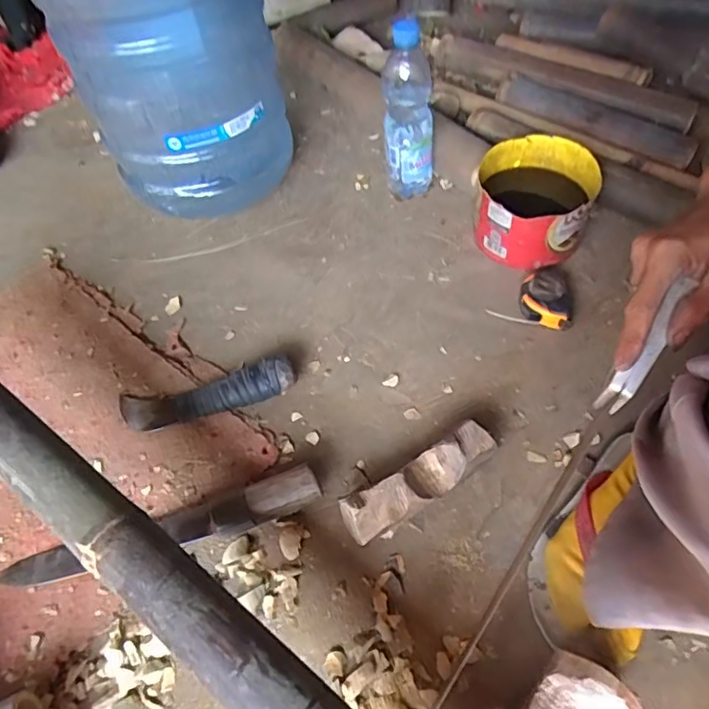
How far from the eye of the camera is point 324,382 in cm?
66.2

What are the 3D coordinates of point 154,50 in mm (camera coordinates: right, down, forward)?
(-218, -333, 614)

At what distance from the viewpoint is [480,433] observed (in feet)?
1.839

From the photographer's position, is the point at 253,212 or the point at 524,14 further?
the point at 524,14

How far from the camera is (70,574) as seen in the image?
1.776 feet

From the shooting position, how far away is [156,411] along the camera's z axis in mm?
638

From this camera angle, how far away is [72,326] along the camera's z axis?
2.382ft

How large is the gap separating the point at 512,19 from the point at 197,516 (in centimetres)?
98.3

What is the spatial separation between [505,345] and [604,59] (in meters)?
0.521

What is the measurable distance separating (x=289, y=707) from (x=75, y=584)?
10.64 inches

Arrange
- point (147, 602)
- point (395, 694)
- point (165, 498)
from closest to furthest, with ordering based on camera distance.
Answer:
1. point (147, 602)
2. point (395, 694)
3. point (165, 498)

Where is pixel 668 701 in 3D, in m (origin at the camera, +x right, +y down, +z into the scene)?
(0.260, 0.287, 0.464)

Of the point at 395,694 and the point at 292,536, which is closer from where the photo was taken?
the point at 395,694

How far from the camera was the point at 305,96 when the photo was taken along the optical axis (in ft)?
3.054

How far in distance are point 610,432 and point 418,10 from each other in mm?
825

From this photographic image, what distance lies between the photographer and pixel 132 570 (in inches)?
16.97

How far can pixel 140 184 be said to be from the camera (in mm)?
783

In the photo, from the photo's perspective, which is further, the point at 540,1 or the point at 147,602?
the point at 540,1

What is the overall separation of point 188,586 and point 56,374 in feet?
1.242

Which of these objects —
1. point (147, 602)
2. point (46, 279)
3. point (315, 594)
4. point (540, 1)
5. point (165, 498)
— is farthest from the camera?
point (540, 1)

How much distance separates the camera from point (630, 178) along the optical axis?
0.719 meters

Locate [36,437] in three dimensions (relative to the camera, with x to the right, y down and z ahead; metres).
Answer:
(-0.282, 0.074, 0.499)

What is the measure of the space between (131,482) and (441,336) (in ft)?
1.271
